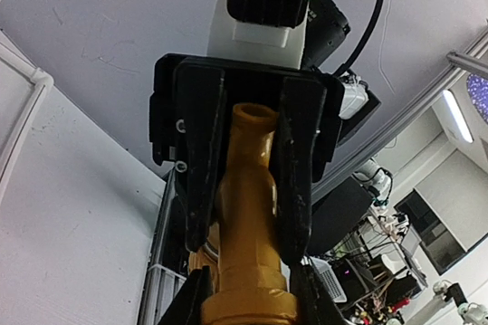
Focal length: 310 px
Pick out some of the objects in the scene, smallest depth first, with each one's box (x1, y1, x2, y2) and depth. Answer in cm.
1. black monitor: [308, 177, 372, 256]; 148.6 cm
2. ceiling light: [443, 91, 474, 143]; 375.8 cm

